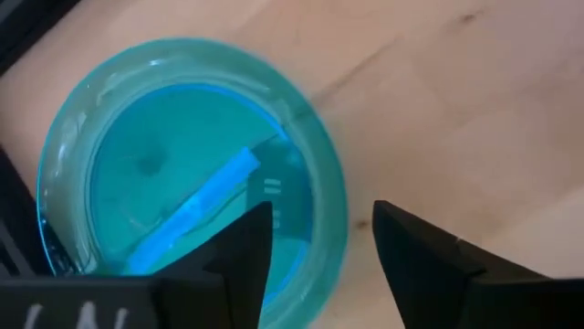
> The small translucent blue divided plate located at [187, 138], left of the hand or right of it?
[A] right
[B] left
[B] left
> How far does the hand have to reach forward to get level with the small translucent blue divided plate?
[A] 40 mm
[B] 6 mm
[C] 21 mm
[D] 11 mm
[A] 40 mm
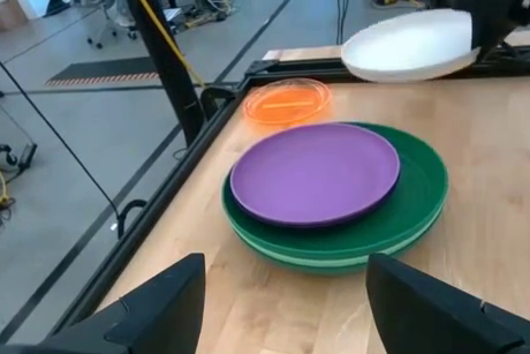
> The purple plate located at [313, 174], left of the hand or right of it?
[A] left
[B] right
[B] right
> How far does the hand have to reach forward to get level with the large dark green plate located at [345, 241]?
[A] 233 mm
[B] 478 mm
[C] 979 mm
[A] 233 mm
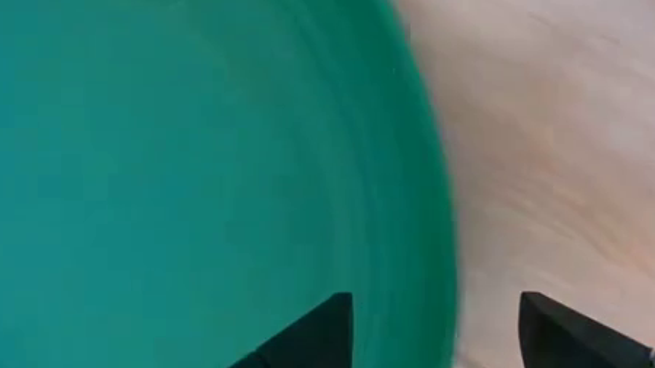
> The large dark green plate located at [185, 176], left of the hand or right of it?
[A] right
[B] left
[B] left
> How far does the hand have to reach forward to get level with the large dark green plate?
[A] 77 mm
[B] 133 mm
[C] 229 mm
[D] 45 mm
[D] 45 mm
